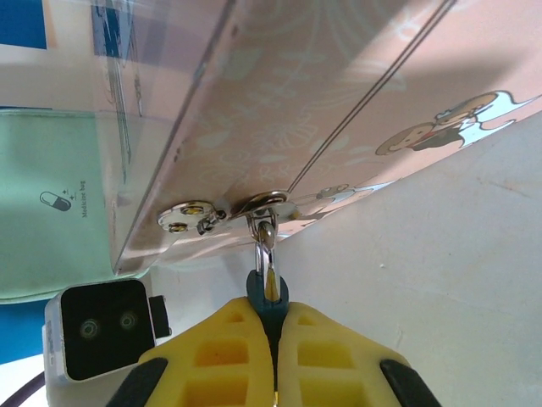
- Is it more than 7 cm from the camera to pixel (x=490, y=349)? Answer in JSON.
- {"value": true}
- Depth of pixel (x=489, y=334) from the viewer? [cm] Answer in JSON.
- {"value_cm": 10}
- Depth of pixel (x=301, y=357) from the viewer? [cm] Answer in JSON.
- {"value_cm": 7}
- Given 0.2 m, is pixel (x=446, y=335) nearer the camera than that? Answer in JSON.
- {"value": true}
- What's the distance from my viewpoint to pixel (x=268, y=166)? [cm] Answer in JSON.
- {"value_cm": 7}
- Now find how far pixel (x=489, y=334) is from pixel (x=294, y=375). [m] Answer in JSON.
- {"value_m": 0.07}
